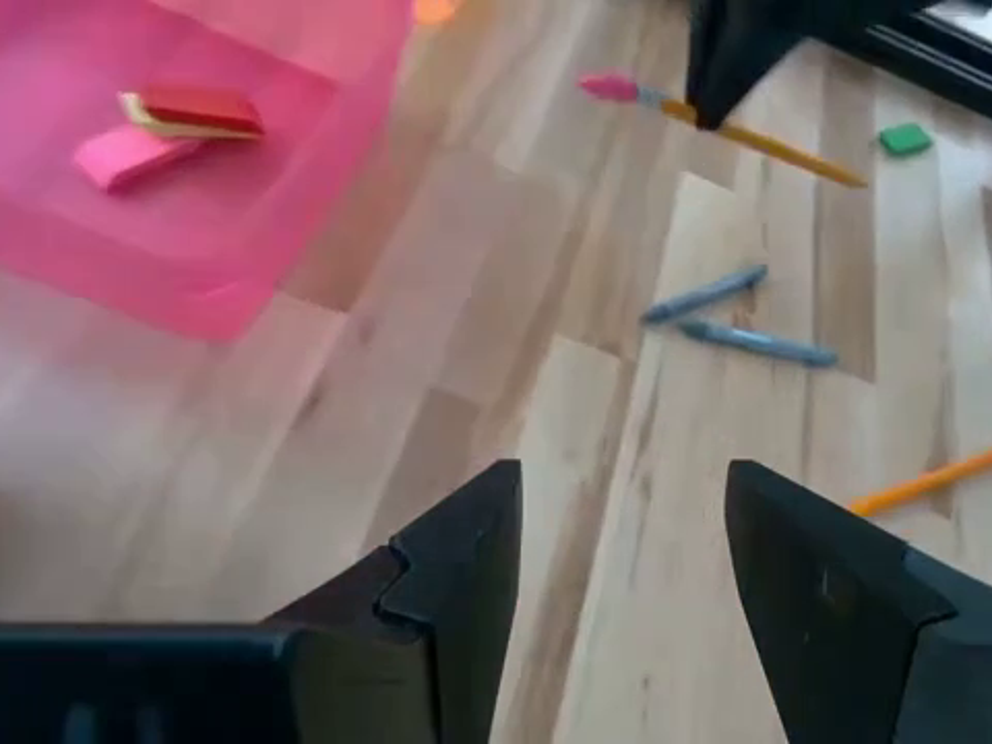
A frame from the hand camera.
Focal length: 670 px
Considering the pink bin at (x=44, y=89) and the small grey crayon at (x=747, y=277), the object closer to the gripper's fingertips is the small grey crayon.
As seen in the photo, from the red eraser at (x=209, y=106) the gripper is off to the right.
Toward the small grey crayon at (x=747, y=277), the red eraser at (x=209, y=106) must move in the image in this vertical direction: down.
